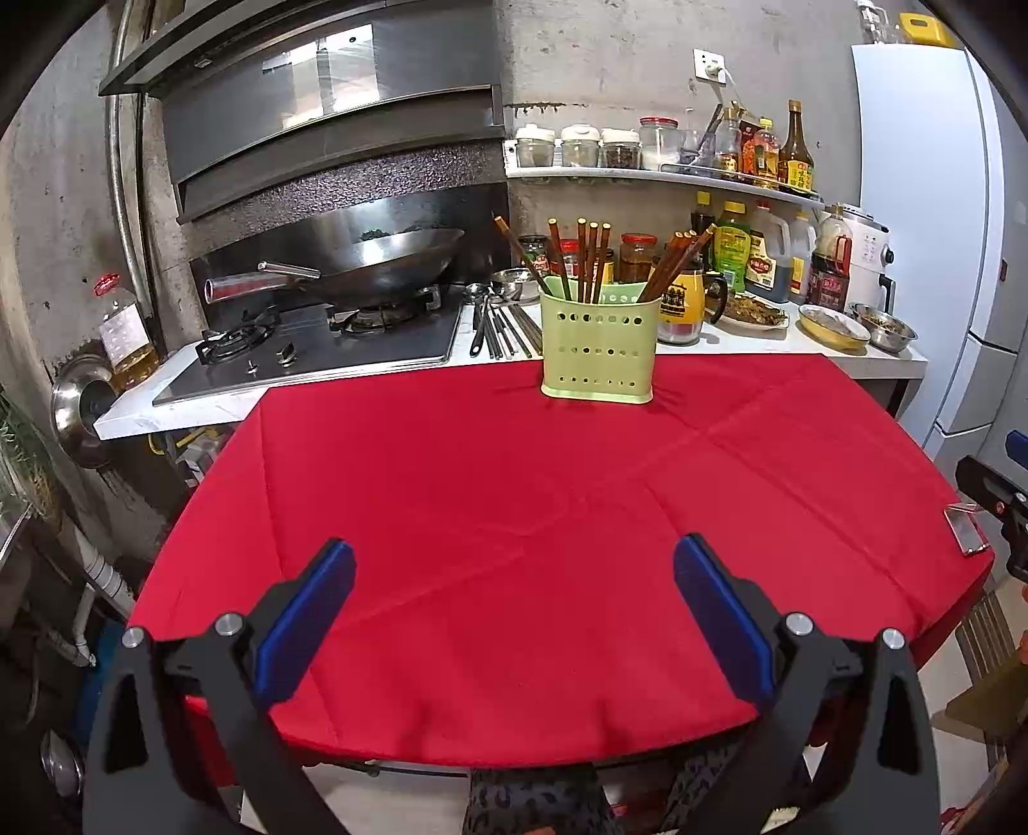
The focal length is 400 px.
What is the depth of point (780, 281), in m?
0.787
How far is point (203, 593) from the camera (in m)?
0.270
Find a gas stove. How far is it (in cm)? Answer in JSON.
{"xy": [312, 343], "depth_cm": 70.6}
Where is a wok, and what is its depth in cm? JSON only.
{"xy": [380, 271], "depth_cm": 57.5}
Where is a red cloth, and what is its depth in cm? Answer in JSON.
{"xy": [515, 622], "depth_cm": 26.3}
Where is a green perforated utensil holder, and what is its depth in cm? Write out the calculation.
Pixel: (597, 349)
Opposite edges: (543, 336), (655, 345)
Size in pixels = sqrt((655 - 543)**2 + (345 - 336)**2) = 112 px
True size ~ 13.2 cm
Distance from the camera = focal length * true size / size in pixels = 400 * 13.2 / 112 = 47.1 cm
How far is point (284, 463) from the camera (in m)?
0.420
